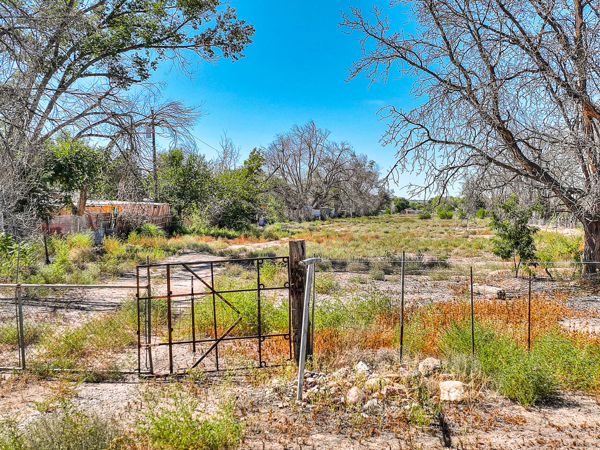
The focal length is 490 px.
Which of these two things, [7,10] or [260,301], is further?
[7,10]

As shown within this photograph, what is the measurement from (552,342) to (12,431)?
670 cm

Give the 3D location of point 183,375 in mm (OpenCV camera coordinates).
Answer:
(-1629, 2169, 7334)

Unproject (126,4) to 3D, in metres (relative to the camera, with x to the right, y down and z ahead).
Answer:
(-5.81, -7.56, 17.35)

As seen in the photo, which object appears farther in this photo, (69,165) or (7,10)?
(69,165)

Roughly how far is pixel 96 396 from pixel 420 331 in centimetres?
496

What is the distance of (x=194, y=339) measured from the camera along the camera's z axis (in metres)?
7.36

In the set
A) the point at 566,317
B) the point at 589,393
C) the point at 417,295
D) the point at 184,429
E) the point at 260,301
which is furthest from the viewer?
the point at 417,295

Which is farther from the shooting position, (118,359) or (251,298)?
(251,298)

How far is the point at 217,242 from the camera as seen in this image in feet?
91.5

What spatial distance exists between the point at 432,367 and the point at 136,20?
1653cm

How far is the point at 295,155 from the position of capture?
261ft

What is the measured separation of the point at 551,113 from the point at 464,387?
10235 mm

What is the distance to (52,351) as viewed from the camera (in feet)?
26.8

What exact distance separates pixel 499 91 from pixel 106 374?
11.0 metres

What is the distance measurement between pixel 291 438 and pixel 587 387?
4.16 m

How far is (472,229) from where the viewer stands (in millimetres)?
41952

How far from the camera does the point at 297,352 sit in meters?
7.46

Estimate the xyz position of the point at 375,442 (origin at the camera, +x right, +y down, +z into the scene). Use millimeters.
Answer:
(824, 2320, 5183)

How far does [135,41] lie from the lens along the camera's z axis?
723 inches

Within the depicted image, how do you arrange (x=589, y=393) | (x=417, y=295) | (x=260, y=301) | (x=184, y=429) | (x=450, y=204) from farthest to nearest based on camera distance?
(x=450, y=204) > (x=417, y=295) > (x=260, y=301) > (x=589, y=393) > (x=184, y=429)

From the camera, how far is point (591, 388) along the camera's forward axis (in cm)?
626

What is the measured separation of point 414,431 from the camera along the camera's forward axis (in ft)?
17.6
